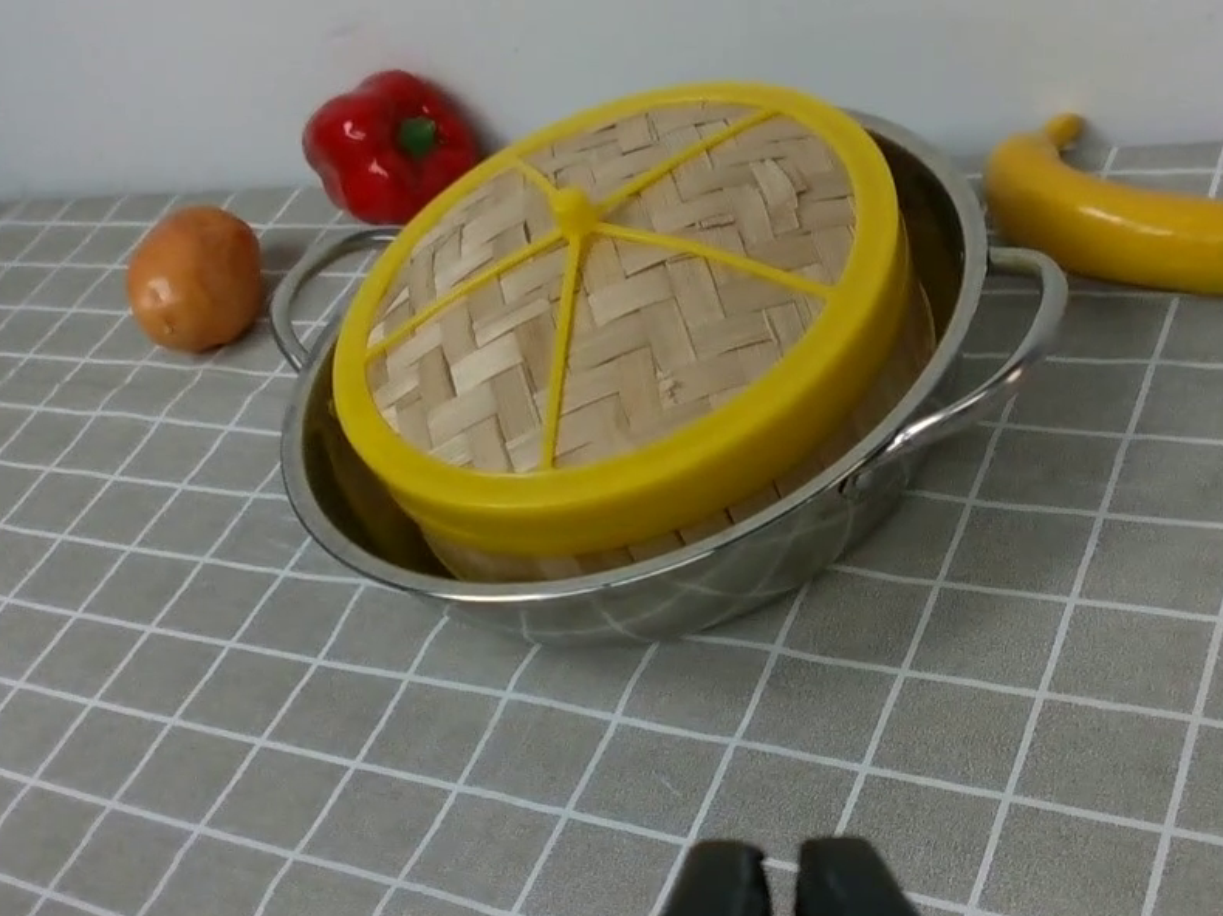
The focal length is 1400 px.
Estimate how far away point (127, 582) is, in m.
0.661
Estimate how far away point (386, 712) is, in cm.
56.0
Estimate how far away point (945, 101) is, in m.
0.640
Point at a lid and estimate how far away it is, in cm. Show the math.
Pixel: (618, 331)
Opposite edges: (349, 440), (897, 206)
Span in pixels = sqrt((897 - 349)^2 + (440 - 206)^2) = 596 px
True span ≈ 22.1 cm
Distance from the camera = focal length * true span / span in pixels = 1400 * 22.1 / 596 = 51.9 cm
